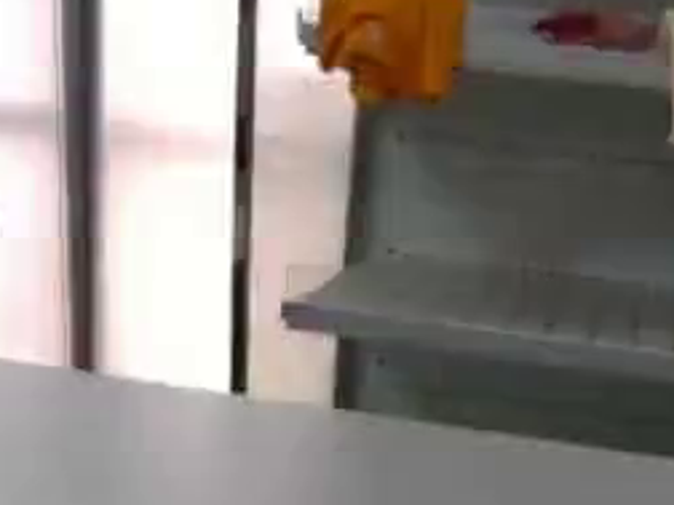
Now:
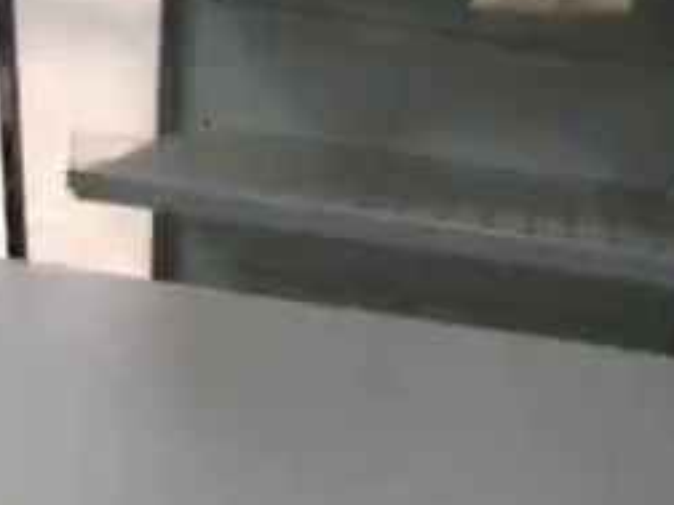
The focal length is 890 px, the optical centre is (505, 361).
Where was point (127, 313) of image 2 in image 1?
[427, 460]
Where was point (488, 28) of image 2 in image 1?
[663, 156]
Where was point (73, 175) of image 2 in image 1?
[285, 307]
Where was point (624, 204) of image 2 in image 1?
out of view
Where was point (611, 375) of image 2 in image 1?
out of view
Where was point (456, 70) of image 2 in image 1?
[630, 197]
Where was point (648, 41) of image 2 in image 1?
out of view
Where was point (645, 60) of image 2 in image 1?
out of view
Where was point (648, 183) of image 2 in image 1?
out of view
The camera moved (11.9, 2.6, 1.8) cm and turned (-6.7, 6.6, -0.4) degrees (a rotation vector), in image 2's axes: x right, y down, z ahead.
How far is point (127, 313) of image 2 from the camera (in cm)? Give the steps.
Match in image 1: (427, 460)
Lens distortion: small
With the camera's turn undone = (427, 460) rotated by (6.7, -6.6, 0.4) degrees = (323, 355)
Shift in x = 323 − 127 = 196 px
Pixels from centre = 323 − 505 = -182 px
Depth = (focal length × move right − pixels from centre × move ahead) ÷ shift = (890 × 11.9 − (-182) × 1.8) ÷ 196 = (10591 − (-327.6)) ÷ 196 = 10918.6 ÷ 196 = 55.7 cm
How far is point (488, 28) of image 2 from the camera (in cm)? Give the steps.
Match in image 1: (663, 156)
Lens distortion: small
With the camera's turn undone = (663, 156) rotated by (6.7, -6.6, 0.4) degrees = (564, 47)
Shift in x = 564 − 488 = 76 px
Pixels from centre = 564 − 505 = 59 px
Depth = (focal length × move right − pixels from centre × move ahead) ÷ shift = (890 × 11.9 − 59 × 1.8) ÷ 76 = (10591 − 106.2) ÷ 76 = 10484.8 ÷ 76 = 138.0 cm
